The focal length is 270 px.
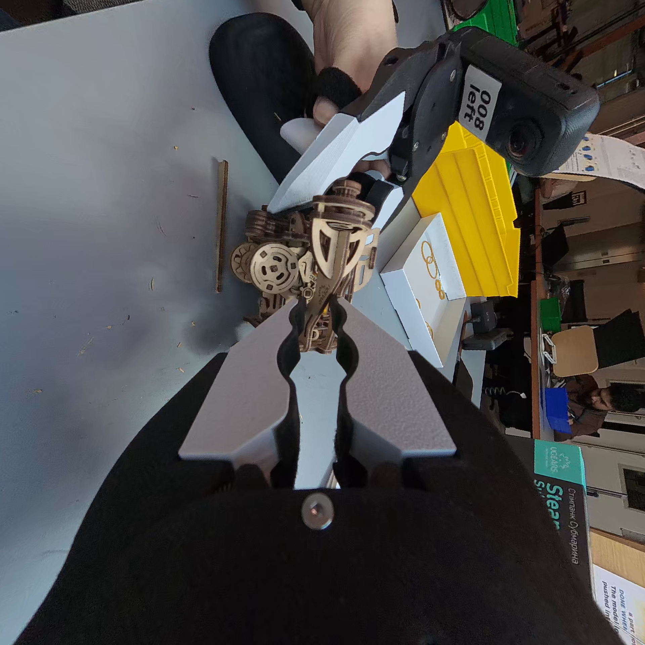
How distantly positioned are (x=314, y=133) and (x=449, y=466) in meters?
0.181

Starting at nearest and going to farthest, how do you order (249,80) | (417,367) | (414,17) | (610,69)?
(417,367) → (249,80) → (414,17) → (610,69)

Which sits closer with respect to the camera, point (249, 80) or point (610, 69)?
point (249, 80)

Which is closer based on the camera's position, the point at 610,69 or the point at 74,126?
the point at 74,126

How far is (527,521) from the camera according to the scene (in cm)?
5.2

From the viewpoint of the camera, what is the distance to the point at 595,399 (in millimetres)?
2100

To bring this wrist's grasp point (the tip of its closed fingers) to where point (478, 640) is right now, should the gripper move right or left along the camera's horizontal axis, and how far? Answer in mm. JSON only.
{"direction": "right", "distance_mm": 23}

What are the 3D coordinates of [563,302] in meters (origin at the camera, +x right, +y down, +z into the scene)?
(2.037, -0.166, 2.290)

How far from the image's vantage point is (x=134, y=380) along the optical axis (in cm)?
15.2

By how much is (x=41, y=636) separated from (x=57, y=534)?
0.128m

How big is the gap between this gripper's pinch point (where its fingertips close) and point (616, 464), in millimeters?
4986

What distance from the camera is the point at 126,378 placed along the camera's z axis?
149 millimetres

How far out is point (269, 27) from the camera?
22.0 cm

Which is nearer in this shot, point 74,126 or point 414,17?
point 74,126

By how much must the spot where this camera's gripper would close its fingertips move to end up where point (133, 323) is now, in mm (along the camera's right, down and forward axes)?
(-106, 14, 0)

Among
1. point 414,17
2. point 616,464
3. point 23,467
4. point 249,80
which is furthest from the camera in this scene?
point 616,464

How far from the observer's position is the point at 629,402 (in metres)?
2.283

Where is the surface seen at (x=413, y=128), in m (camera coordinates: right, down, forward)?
(0.058, -0.125, 0.173)

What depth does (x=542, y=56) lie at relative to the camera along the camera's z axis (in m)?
3.512

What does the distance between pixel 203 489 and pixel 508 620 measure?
0.055 meters

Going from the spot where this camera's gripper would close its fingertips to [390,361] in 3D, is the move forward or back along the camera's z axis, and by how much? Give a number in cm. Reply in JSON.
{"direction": "back", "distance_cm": 6.2}

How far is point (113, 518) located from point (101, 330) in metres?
0.123

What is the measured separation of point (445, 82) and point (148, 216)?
0.202 metres

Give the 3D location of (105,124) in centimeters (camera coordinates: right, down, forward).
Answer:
(-12.1, -11.1, 15.2)

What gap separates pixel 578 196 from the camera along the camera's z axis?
4084 mm

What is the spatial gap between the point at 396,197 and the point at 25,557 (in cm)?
29.4

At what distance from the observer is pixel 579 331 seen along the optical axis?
1789 millimetres
